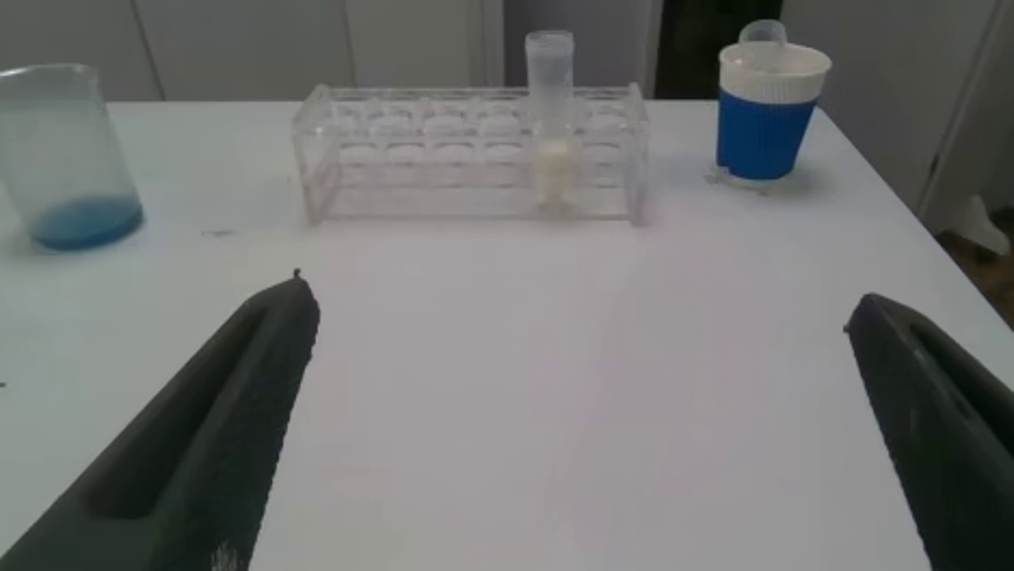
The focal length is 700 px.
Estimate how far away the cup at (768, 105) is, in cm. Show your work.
True span ≈ 6.7 cm
Edges: (721, 88), (809, 120)
Apparent span = √((809 − 721)² + (120 − 88)²) = 94 px
Distance from the camera = focal length × true span / apparent span = 700 × 6.7 / 94 = 49.9 cm
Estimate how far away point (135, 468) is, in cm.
8.3
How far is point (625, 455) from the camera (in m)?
0.33
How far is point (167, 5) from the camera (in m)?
1.31
